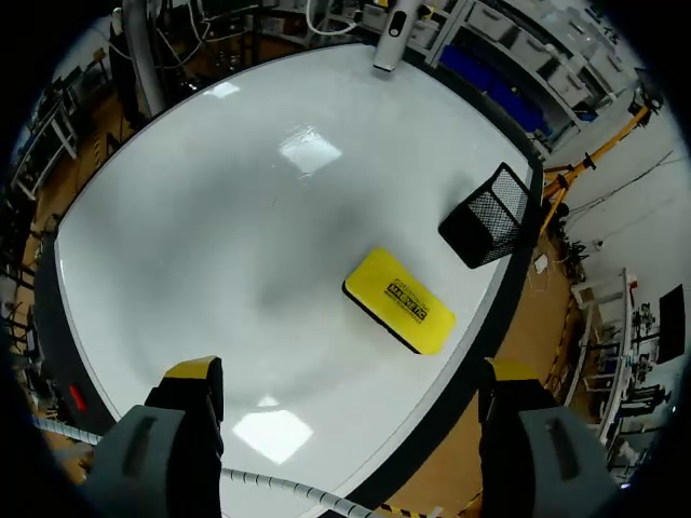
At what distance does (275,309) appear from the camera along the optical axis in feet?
0.643

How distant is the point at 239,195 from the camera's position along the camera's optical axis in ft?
0.721

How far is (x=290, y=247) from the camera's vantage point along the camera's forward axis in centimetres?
21.6

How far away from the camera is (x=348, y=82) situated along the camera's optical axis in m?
0.325

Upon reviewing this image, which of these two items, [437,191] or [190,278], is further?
[437,191]

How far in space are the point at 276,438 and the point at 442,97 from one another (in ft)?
2.126

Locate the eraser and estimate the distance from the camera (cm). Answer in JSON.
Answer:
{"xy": [400, 300], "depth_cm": 19.6}

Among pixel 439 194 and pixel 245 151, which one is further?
pixel 439 194

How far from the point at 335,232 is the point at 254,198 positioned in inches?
3.81

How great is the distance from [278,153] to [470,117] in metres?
0.436

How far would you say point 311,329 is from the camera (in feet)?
0.649

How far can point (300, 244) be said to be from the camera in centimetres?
21.9

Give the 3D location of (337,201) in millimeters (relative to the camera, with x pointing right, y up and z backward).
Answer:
(-15, 69, -242)

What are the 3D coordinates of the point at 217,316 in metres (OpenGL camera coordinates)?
(-0.124, -0.049, -0.181)

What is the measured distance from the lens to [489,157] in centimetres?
35.0

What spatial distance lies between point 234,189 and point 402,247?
0.197 meters

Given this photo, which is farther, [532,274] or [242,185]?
[532,274]

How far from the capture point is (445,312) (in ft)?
0.661

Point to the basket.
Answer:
(488, 215)
